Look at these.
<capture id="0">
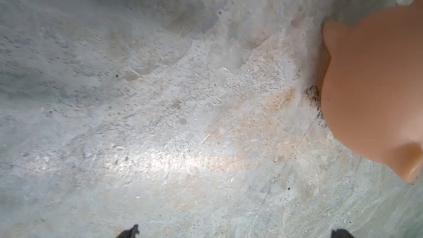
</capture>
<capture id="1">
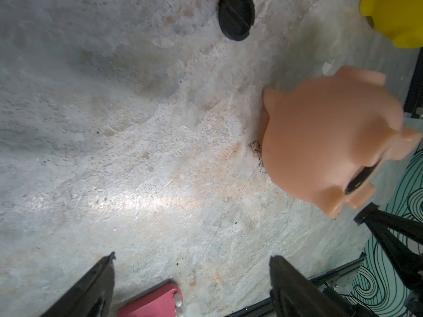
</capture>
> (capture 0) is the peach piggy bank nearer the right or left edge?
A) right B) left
A
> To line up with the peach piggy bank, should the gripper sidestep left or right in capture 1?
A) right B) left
A
